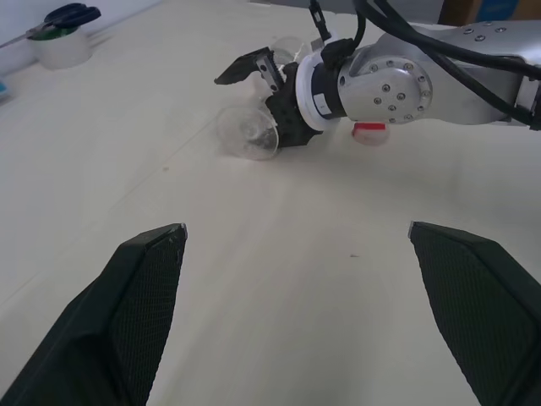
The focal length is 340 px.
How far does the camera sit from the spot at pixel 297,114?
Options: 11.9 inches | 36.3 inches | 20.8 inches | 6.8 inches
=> 11.9 inches
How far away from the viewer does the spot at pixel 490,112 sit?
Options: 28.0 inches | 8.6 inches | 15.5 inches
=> 8.6 inches
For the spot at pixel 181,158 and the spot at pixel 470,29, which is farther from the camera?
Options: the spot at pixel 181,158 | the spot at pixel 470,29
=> the spot at pixel 181,158
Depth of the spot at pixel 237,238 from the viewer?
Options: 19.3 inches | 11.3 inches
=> 11.3 inches
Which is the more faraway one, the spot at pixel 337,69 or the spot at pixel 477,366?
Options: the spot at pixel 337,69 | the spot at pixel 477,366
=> the spot at pixel 337,69
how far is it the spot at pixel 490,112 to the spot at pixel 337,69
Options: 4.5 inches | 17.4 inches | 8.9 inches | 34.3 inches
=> 4.5 inches
